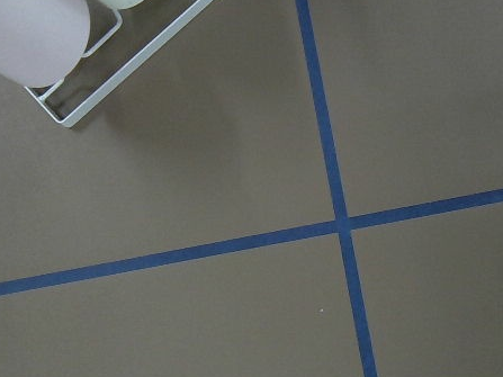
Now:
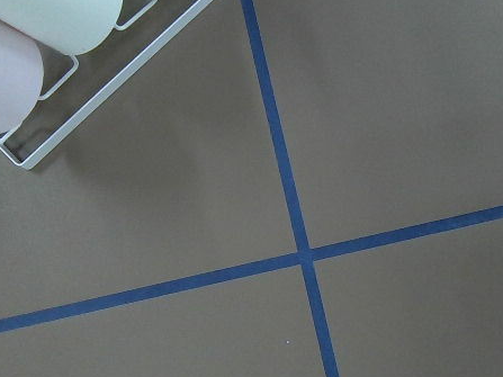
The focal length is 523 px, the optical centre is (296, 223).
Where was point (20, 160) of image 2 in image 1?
[61, 117]
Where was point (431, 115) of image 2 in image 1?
[479, 84]
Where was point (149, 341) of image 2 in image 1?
[183, 303]
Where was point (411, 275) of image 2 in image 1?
[451, 248]
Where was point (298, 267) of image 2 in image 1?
[335, 235]
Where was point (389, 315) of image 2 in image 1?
[427, 288]
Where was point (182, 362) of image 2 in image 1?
[216, 325]
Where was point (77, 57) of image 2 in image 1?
[121, 13]
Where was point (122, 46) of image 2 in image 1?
[165, 4]
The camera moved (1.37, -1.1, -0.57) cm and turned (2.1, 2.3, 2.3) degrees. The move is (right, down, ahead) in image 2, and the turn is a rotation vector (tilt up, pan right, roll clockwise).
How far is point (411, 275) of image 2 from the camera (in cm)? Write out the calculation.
In image 1: (451, 248)
Lens distortion: small
With the camera's turn undone = (451, 248) rotated by (-2.1, -2.3, -2.3) degrees = (430, 261)
Parallax in x = 430 - 411 = 19 px
Pixels from centre = 430 - 296 = 134 px
Depth = (focal length * move right - pixels from centre * move ahead) / parallax = (523 * 1.37 - 134 * (-0.57)) / 19 = (716.51 - (-76.38)) / 19 = 792.89 / 19 = 41.7 cm
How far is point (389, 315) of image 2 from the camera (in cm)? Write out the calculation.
In image 1: (427, 288)
Lens distortion: small
With the camera's turn undone = (427, 288) rotated by (-2.1, -2.3, -2.3) degrees = (408, 302)
Parallax in x = 408 - 389 = 19 px
Pixels from centre = 408 - 296 = 112 px
Depth = (focal length * move right - pixels from centre * move ahead) / parallax = (523 * 1.37 - 112 * (-0.57)) / 19 = (716.51 - (-63.84)) / 19 = 780.35 / 19 = 41.1 cm
